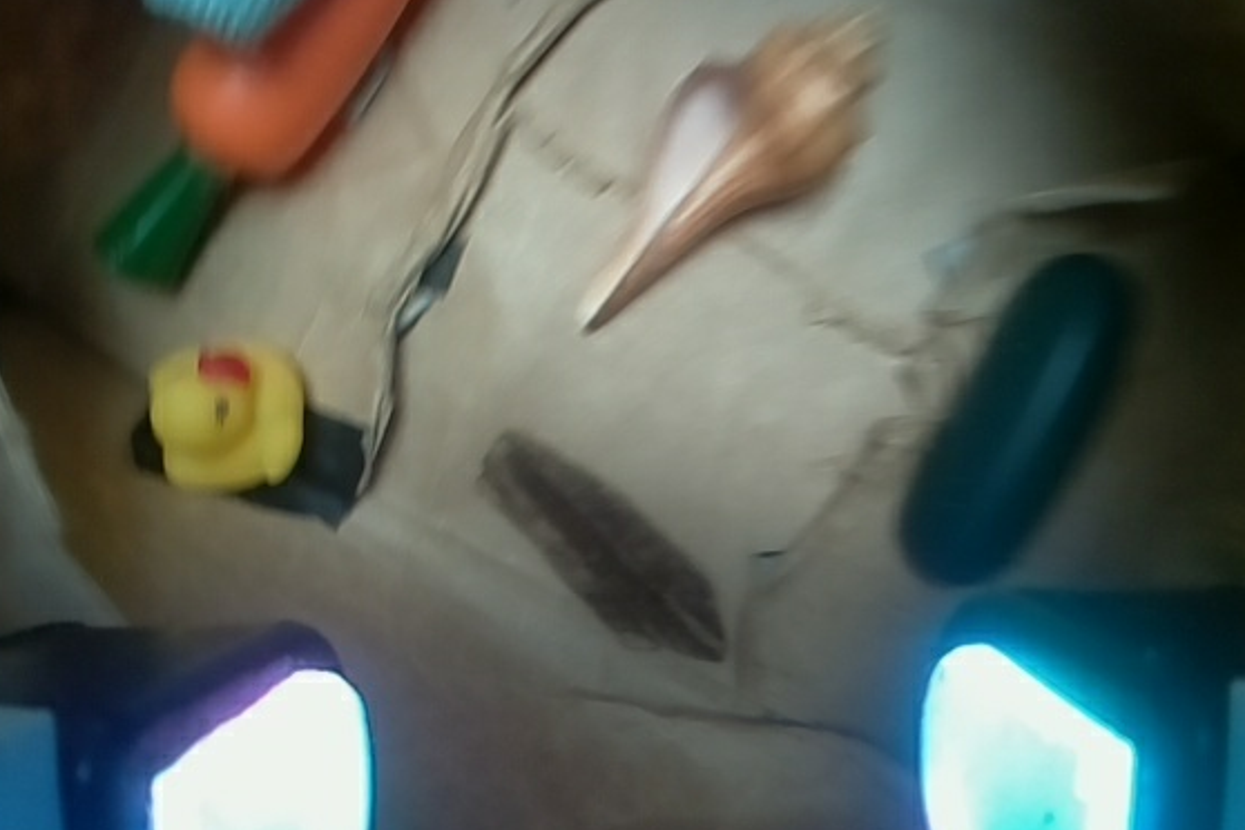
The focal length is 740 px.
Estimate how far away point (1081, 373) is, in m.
0.137
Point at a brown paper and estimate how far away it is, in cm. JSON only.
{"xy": [779, 398], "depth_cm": 16.4}
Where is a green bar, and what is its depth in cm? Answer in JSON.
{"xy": [1018, 416], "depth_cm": 14.0}
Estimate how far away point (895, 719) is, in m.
0.166
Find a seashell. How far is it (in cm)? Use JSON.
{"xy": [746, 150], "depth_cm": 14.0}
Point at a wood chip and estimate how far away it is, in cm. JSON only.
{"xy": [603, 545], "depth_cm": 16.6}
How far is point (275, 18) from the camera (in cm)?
12.5
